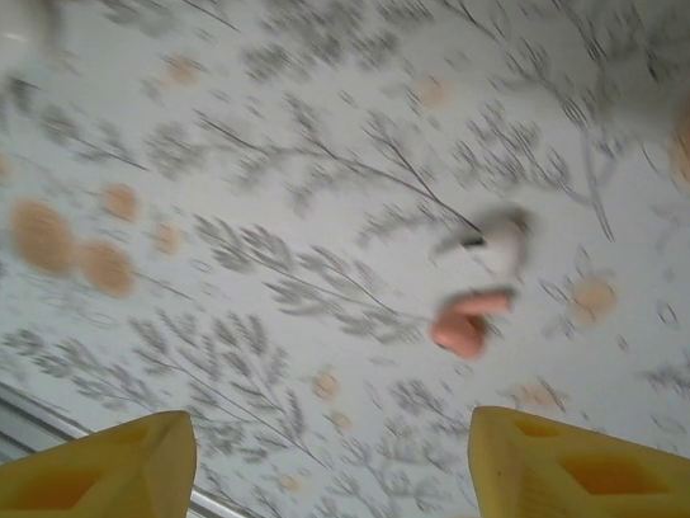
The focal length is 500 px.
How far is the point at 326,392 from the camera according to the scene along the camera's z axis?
0.751 ft

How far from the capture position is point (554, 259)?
179 millimetres

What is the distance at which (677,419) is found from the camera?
0.19 metres

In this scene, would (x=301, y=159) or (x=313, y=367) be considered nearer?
(x=301, y=159)

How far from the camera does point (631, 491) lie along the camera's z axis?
0.07m

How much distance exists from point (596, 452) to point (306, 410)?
0.18 meters

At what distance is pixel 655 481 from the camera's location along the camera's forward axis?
0.07 m

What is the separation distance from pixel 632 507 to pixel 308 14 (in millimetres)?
166

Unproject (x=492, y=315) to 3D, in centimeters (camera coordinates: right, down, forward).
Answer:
(5.6, 2.1, 19.3)

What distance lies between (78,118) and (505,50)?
0.18 meters

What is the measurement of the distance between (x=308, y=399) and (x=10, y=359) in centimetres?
19.0

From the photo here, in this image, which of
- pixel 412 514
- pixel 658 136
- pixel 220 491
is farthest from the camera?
pixel 220 491

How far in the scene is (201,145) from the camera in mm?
201

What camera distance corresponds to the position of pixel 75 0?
193mm

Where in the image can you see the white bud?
[490,234]

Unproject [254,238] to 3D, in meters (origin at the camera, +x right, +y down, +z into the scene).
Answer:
(-0.039, -0.009, 0.210)

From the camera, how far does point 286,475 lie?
0.26 meters

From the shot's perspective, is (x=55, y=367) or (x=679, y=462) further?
(x=55, y=367)
